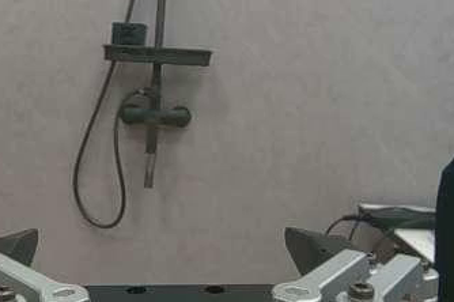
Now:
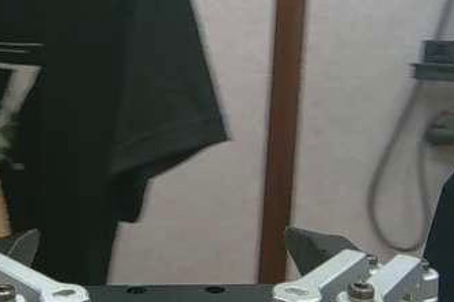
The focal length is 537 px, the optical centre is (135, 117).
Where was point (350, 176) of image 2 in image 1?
[55, 158]
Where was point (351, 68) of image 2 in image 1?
[51, 50]
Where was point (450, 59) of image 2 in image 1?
[138, 41]
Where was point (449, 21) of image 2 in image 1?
[135, 5]
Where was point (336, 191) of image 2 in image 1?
[43, 174]
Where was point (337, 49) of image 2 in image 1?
[38, 31]
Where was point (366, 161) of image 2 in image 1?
[69, 142]
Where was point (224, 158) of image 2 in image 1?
out of view
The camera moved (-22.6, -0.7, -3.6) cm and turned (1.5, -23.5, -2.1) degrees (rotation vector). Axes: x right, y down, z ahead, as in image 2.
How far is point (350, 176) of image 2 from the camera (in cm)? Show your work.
In image 1: (55, 158)
Lens distortion: small
With the camera's turn undone = (55, 158) rotated by (-1.5, 23.5, 2.1) degrees = (277, 175)
Disparity in x = 277 − 350 = -73 px
Pixels from centre = 277 − 135 = 142 px
Depth = (focal length × move right − pixels from centre × move ahead) ÷ disparity = (537 × (-22.6) − 142 × (-3.6)) ÷ (-73) = (-12136.2 − (-511.2)) ÷ (-73) = -11625 ÷ (-73) = 159.2 cm
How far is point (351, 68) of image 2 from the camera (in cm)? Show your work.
In image 1: (51, 50)
Lens distortion: small
With the camera's turn undone = (51, 50) rotated by (-1.5, 23.5, 2.1) degrees = (277, 64)
Disparity in x = 277 − 351 = -74 px
Pixels from centre = 277 − 135 = 142 px
Depth = (focal length × move right − pixels from centre × move ahead) ÷ disparity = (537 × (-22.6) − 142 × (-3.6)) ÷ (-74) = (-12136.2 − (-511.2)) ÷ (-74) = -11625 ÷ (-74) = 157.1 cm
